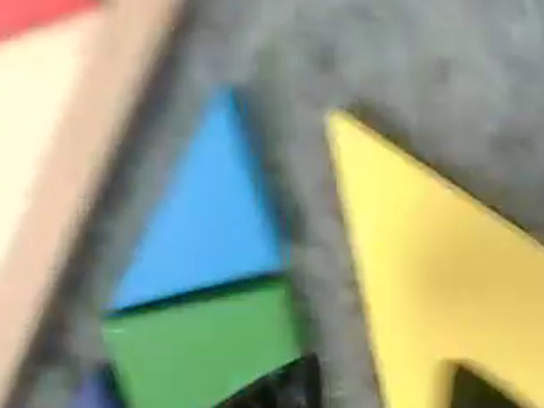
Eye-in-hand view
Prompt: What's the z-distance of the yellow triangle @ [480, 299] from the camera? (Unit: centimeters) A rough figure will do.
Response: 15 centimeters

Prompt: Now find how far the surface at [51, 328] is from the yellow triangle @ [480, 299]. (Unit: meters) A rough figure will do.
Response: 0.09 meters

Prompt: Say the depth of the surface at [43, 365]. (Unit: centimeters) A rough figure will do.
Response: 17 centimeters

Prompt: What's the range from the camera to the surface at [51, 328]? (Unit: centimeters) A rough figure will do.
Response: 17 centimeters

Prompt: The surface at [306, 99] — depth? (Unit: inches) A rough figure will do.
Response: 6 inches

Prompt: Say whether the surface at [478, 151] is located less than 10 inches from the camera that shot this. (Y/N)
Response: Y

